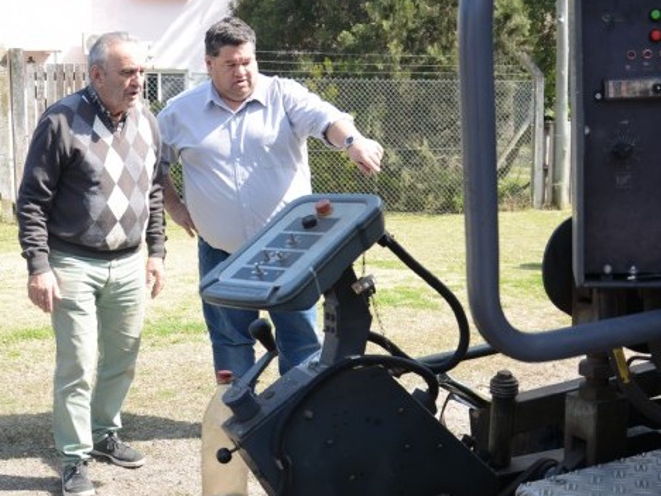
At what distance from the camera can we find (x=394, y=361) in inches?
114

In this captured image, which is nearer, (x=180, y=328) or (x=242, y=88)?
(x=242, y=88)

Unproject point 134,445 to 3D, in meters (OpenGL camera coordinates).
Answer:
(-0.96, -0.97, -5.12)

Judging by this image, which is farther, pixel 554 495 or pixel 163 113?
pixel 163 113

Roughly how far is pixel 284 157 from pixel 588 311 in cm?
221

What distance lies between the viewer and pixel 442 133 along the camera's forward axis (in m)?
15.9

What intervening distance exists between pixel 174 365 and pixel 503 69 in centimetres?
1148

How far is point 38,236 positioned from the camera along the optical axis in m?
4.38

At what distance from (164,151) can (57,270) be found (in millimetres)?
826

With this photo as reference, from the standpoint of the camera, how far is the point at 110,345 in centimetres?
485

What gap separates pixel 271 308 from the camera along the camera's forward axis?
268cm

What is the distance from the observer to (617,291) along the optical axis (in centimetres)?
259

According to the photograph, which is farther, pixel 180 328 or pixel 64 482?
pixel 180 328

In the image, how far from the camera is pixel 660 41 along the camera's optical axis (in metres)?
2.18

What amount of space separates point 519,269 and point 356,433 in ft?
24.8

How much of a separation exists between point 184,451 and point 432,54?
12629mm

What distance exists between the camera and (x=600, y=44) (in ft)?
7.13

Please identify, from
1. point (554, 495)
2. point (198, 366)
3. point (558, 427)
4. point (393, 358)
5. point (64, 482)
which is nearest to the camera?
point (554, 495)

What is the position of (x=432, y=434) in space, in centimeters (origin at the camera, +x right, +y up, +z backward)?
(28, -52, -296)

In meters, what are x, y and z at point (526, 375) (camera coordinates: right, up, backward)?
(1.14, -0.75, -6.28)

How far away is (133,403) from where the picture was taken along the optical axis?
228 inches

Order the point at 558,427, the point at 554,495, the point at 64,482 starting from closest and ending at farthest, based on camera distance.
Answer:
the point at 554,495, the point at 558,427, the point at 64,482

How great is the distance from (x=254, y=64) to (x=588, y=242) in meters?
2.79
